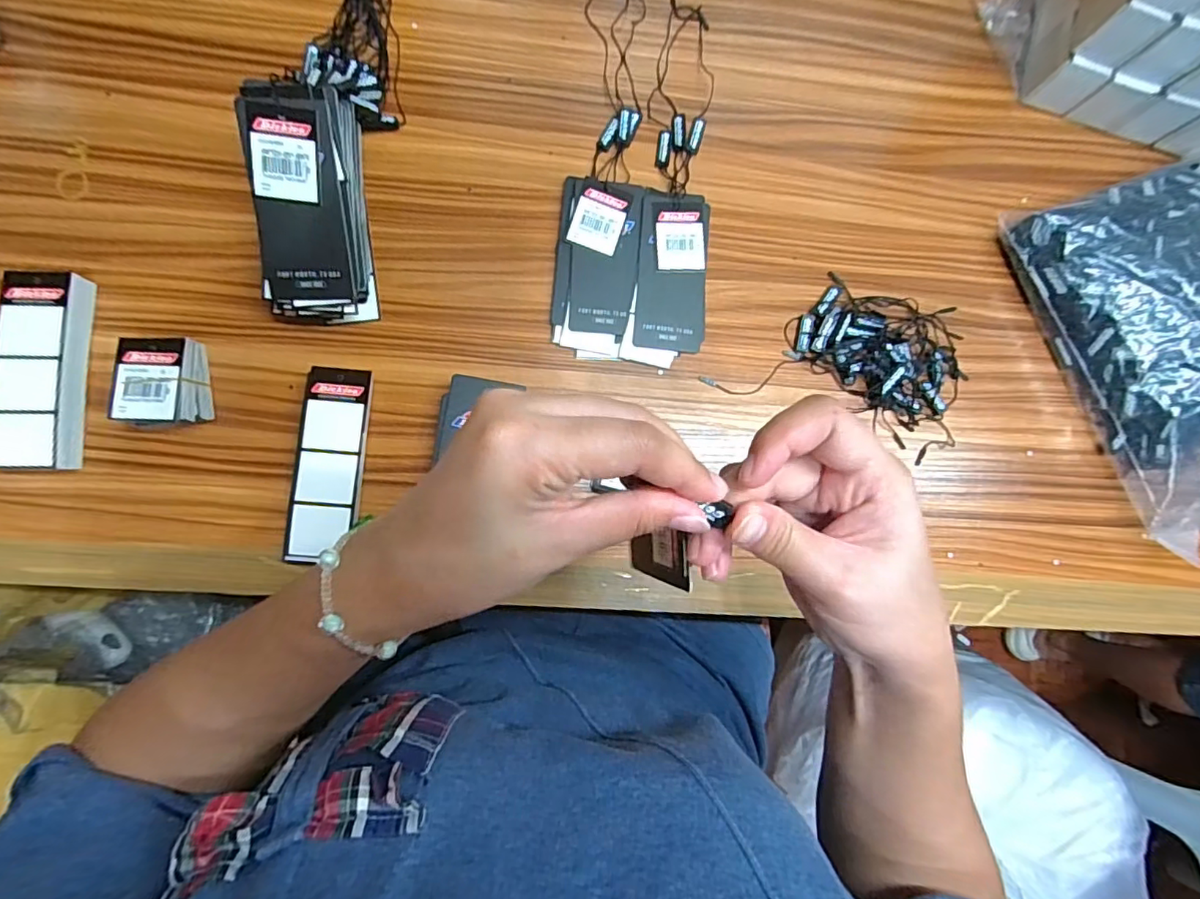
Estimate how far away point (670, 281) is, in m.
0.387
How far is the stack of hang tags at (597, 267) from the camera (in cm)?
38.7
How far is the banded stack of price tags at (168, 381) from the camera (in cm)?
34.1
